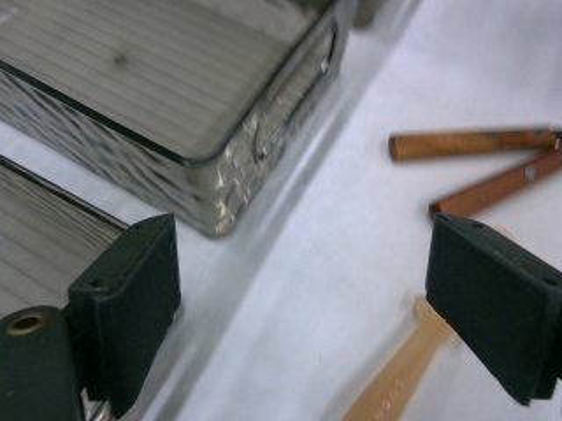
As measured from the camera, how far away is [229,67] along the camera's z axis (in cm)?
25.6

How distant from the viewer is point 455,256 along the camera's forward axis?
0.089m

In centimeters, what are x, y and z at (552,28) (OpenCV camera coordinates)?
(20.4, -13.7, 28.9)

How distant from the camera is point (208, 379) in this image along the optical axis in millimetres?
173

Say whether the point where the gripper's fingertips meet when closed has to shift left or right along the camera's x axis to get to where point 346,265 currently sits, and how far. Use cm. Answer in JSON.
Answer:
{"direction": "right", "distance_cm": 2.7}

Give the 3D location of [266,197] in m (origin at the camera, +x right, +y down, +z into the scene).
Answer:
(-0.009, -0.007, 0.216)

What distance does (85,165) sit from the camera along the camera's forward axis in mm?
210

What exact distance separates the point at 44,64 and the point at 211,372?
22.6 centimetres

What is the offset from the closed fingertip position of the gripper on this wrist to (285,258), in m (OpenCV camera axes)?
(-0.005, 0.018, 0.087)

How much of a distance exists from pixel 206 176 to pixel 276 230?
0.240ft

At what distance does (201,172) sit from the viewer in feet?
0.453

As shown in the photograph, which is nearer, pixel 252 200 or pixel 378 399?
pixel 378 399

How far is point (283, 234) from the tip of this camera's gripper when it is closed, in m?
0.093

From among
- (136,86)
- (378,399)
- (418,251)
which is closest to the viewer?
(378,399)

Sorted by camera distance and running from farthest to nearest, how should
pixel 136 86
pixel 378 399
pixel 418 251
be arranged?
1. pixel 136 86
2. pixel 418 251
3. pixel 378 399

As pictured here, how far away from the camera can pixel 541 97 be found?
25.8cm

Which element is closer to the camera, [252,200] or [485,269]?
[485,269]

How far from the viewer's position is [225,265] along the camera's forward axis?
0.646 feet

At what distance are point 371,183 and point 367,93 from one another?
68 mm

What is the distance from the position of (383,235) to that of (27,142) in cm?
21.4

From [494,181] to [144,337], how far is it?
0.670ft

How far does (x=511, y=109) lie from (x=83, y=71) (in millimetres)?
284

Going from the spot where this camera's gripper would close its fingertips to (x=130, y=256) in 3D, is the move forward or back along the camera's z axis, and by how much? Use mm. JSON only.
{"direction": "back", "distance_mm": 38}

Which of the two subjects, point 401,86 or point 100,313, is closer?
point 100,313

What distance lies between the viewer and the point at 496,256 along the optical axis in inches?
3.03

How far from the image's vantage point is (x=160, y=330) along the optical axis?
0.087 metres

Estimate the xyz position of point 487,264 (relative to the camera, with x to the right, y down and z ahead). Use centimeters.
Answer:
(4.2, 1.1, 7.9)
